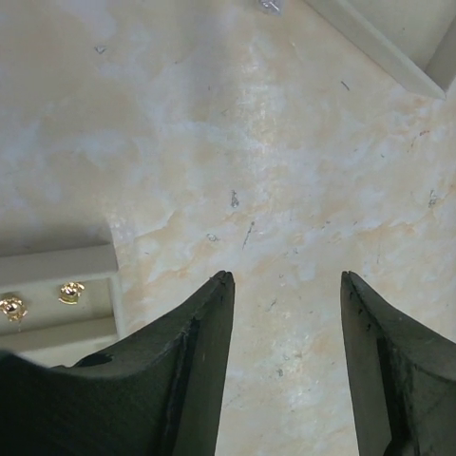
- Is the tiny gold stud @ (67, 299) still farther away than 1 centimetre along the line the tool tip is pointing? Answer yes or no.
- yes
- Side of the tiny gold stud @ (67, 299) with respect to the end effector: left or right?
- left
